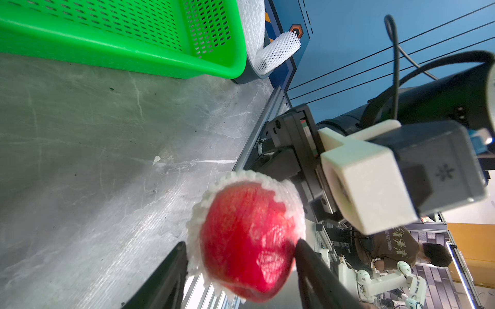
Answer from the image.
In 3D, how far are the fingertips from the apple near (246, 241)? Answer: 0.3 in
